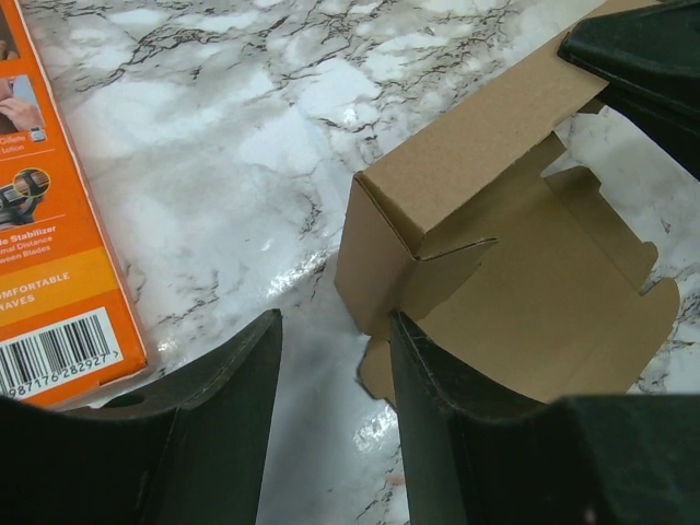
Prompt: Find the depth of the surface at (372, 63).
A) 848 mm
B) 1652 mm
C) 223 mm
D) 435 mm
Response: C

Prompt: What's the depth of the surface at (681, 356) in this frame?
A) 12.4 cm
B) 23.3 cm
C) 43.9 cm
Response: B

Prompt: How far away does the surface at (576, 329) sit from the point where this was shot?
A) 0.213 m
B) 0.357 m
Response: A

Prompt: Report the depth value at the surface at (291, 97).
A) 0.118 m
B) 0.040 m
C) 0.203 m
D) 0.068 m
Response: C

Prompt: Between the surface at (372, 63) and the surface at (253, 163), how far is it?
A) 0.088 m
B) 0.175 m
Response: A

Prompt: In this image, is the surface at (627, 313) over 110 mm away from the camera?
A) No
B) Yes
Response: B

